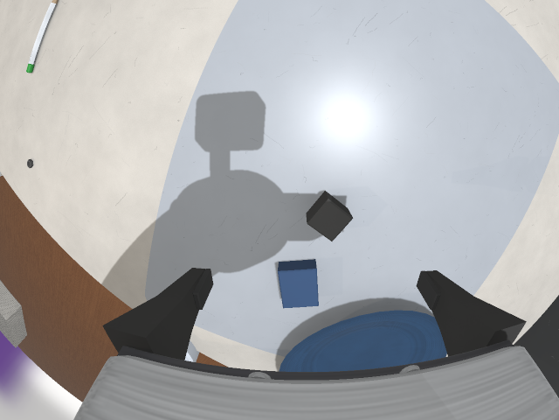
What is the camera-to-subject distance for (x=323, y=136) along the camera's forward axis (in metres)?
0.19

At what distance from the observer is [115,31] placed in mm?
164

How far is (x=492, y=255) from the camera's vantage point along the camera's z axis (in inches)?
8.41

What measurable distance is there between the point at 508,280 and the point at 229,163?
1.169ft

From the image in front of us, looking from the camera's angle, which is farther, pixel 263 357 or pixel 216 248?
pixel 263 357

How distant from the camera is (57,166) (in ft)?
0.69

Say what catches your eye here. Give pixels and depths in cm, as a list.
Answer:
- plate [369, 343]: 25.6 cm
- nut [30, 163]: 20.7 cm
- block [298, 283]: 21.5 cm
- cube [328, 216]: 18.4 cm

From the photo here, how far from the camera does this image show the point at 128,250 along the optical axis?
0.24 metres

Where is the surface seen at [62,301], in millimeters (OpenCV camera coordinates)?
(-1660, 680, 1369)

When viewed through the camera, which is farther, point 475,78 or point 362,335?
point 362,335

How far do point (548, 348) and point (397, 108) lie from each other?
522mm

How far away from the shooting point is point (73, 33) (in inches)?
6.36

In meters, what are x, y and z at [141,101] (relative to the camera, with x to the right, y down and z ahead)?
(-0.120, -0.092, 0.187)

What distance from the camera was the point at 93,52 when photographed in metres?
0.17

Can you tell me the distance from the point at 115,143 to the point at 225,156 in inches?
4.41

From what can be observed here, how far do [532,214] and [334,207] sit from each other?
0.25 m

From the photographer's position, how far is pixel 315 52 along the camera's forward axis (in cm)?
16.7

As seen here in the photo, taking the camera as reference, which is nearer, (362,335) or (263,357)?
(362,335)
